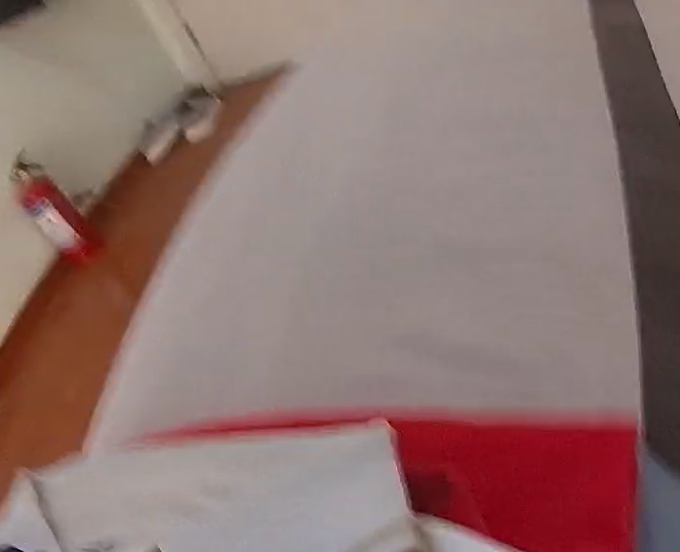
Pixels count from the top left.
> Which is nearer in depth, point [561, 252] or point [114, 75]?
Point [561, 252] is closest.
> Next: point [382, 46] or point [590, 540], which is closer to the camera?
Point [590, 540] is nearer.
> How far from the camera would you say point [83, 106] is?
Its depth is about 191.9 cm.
> what is distance of point [263, 350] to the camera
Roughly 32.2 cm from the viewpoint.
> From where this photo was taken, how far away is point [91, 392]?
Looks like 127.3 cm.
> Next, the distance between point [263, 350] and point [561, 252].
Roughly 16.2 cm in a straight line.
> What is the true 3D distance from point [83, 106] to point [382, 46]?
That's roughly 167.7 cm.
> What is the direct line distance between point [91, 392] and point [590, 540]?
About 129.2 cm, straight-line.
